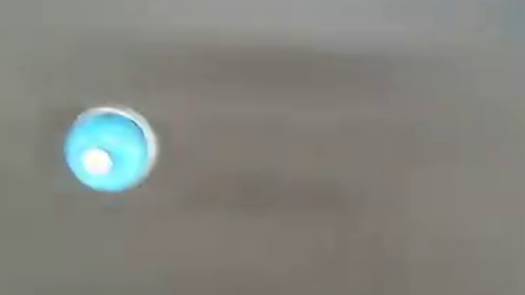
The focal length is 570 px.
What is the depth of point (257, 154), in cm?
43.4
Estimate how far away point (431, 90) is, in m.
0.41
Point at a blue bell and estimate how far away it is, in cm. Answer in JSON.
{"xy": [110, 146], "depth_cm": 39.9}
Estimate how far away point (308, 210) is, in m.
0.45
